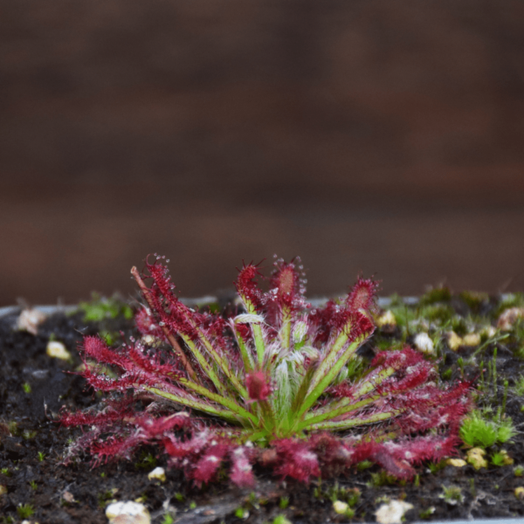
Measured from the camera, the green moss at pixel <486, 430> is 134mm away.
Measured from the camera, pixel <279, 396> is 137mm away.
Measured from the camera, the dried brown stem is 141mm away.
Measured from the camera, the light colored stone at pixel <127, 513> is 124mm away.
